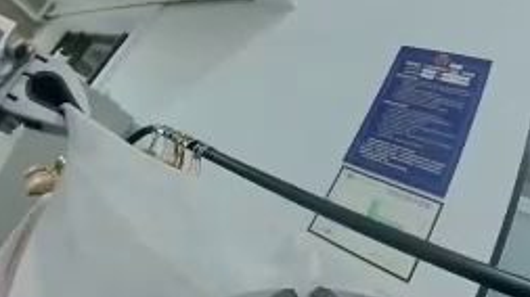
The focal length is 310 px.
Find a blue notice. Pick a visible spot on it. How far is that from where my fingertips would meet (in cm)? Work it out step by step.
Where the fingertips would meet: pixel (288, 283), depth ≈ 10.7 cm
Blue notice: pixel (415, 128), depth ≈ 84.9 cm
Forward = object depth - fingertip depth = 84.9 - 10.7 = 74.2 cm
Right of the fingertips ≈ 30.4 cm
Down from the fingertips ≈ -7.2 cm
Straight-line distance = √(forward² + right² + down²) = √(74.2² + 30.4² + (-7.2)²) = 80.5 cm
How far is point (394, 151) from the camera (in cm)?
84.2
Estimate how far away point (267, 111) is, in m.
1.128
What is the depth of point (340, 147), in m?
0.925
